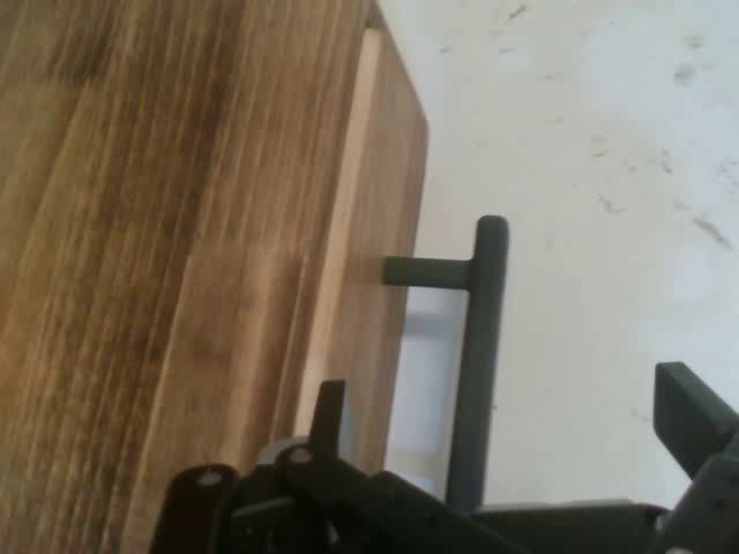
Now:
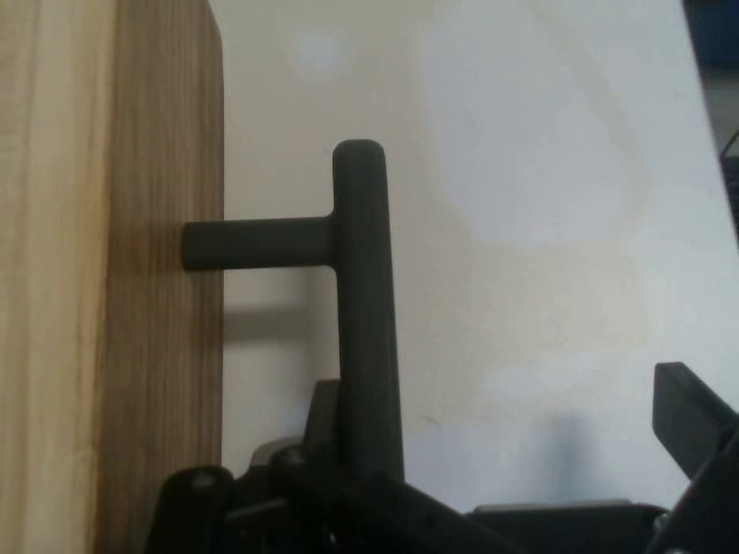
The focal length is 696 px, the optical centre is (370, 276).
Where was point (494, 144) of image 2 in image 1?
out of view
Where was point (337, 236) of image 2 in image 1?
moved
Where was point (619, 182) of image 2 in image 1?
out of view
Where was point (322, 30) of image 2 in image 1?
out of view
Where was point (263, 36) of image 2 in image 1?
out of view
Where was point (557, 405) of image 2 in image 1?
out of view
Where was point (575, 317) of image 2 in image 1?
out of view
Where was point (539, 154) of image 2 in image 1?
out of view
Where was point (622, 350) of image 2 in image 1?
out of view
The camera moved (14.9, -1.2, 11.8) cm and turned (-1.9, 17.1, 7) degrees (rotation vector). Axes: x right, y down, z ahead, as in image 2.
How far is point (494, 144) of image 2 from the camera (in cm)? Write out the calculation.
In image 1: out of view, so can't triangulate
Depth by eye ≈ 26.3 cm
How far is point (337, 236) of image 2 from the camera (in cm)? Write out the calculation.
In image 1: it moved, so can't triangulate
Depth by eye ≈ 17.2 cm
